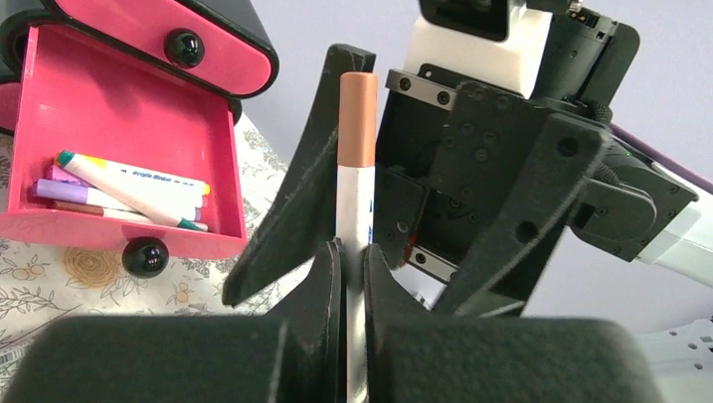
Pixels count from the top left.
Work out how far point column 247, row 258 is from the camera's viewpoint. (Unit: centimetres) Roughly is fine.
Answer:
17 centimetres
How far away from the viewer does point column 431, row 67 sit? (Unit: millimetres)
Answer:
191 millimetres
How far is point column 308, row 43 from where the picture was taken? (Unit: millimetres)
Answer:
698 millimetres
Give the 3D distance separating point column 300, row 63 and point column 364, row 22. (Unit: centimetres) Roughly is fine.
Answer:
13 centimetres
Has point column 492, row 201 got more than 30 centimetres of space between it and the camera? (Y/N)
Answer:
N
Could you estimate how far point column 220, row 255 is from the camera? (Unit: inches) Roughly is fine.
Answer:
14 inches
